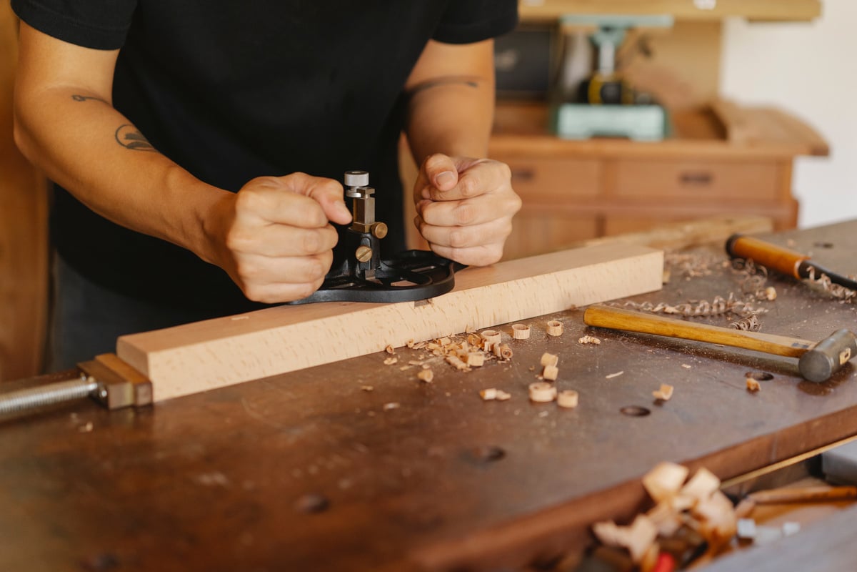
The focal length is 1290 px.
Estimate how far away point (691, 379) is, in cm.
115.2
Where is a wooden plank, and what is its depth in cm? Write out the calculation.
Position in the image: (382, 322)
Edges: (121, 357), (660, 262)
Size in pixels = sqrt((660 - 121)**2 + (357 - 262)**2) = 547 px
Real size ~ 51.4 cm
Depth = focal length * real size / size in pixels = 1290 * 51.4 / 547 = 121.2 cm
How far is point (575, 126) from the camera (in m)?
2.64
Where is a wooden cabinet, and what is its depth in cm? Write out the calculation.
Position in the image: (650, 174)
Edges: (513, 184), (827, 151)
Size in pixels = sqrt((827 - 513)**2 + (184 - 151)**2) = 316 px
Real size ~ 63.9 cm
Depth = focal length * real size / size in pixels = 1290 * 63.9 / 316 = 260.9 cm
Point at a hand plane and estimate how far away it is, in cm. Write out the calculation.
Position in the image: (372, 267)
Edges: (346, 234), (428, 297)
Size in pixels = sqrt((428 - 346)**2 + (297 - 234)**2) = 103 px
Real size ~ 10.1 cm
Depth = focal length * real size / size in pixels = 1290 * 10.1 / 103 = 126.5 cm
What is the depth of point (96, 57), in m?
1.33
